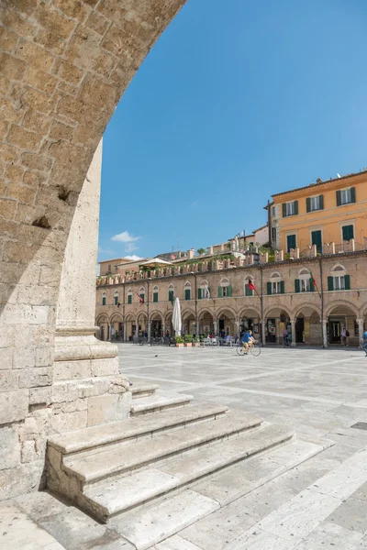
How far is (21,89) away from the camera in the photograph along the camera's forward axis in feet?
9.74

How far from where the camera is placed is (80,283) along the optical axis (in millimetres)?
4914

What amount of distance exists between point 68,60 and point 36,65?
26 cm

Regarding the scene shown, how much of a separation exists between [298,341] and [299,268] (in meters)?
7.56

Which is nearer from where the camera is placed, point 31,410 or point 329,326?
point 31,410

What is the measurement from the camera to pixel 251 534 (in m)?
2.89

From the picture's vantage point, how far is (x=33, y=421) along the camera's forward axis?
3859 mm

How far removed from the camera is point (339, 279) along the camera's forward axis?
29.5 metres

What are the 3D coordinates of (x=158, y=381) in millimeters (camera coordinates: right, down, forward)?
(-710, 3007, 10539)

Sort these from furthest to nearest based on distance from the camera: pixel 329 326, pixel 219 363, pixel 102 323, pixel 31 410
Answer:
pixel 102 323 > pixel 329 326 > pixel 219 363 > pixel 31 410

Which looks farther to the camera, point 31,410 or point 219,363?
point 219,363

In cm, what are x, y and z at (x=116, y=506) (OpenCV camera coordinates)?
(-54, 188, 303)

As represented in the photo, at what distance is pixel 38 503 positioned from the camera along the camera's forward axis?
3445mm

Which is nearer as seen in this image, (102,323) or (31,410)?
(31,410)

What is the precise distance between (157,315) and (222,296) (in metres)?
9.49

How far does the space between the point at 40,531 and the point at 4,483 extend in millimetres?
848

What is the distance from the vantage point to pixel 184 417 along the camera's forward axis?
4.75 metres

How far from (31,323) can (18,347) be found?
28 centimetres

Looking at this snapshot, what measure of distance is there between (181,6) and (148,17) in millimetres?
306

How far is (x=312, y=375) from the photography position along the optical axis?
12.3 m

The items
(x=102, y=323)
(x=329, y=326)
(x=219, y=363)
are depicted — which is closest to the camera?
(x=219, y=363)

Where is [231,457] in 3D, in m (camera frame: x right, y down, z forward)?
(0.52, 1.98, 4.05)

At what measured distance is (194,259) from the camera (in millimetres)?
46625
